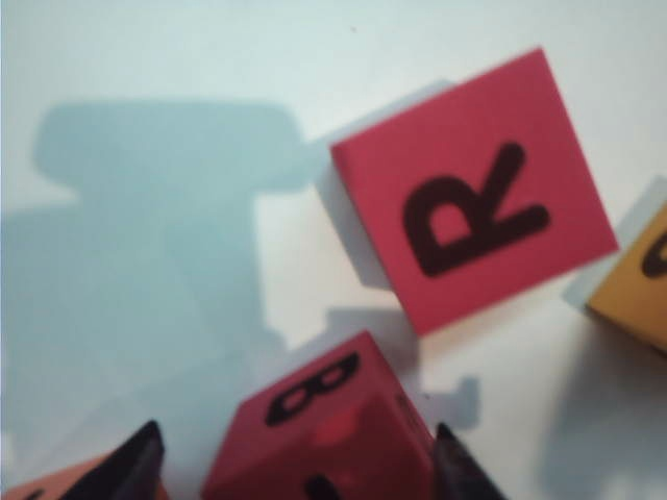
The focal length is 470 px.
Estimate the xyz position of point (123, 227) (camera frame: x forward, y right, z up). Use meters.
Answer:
(0.157, -0.072, 0.008)

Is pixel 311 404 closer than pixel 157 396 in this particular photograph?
Yes

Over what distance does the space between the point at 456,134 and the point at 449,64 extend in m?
0.058

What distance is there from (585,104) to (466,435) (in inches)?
4.67

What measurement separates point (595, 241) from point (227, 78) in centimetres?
11.6

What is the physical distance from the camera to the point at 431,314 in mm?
110

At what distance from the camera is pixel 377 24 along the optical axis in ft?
0.489

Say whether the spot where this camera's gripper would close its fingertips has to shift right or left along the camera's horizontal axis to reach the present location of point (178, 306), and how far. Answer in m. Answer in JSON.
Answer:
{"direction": "left", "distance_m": 0.046}

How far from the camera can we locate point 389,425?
0.106 meters

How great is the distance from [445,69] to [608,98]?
5.3cm

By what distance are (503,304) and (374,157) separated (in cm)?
8.4

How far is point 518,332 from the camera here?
163mm

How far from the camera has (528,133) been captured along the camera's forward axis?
10.4cm

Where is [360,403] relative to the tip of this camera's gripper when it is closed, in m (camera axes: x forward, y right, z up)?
(0.012, 0.013, 0.003)

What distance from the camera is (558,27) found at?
0.150 meters

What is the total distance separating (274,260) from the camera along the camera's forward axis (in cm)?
15.9

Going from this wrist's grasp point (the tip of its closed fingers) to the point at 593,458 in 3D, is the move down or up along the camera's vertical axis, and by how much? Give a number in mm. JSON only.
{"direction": "down", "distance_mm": 36}

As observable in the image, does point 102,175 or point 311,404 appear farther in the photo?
point 102,175

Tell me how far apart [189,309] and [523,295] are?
0.373ft

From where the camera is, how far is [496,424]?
168 mm

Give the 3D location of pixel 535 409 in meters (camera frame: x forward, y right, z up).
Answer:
(0.167, 0.068, -0.056)

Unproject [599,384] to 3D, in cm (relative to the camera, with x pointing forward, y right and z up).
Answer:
(16.6, 9.0, -4.7)

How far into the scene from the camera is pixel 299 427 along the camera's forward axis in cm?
11.2

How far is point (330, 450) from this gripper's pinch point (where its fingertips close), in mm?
15

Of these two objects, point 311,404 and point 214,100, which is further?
point 214,100
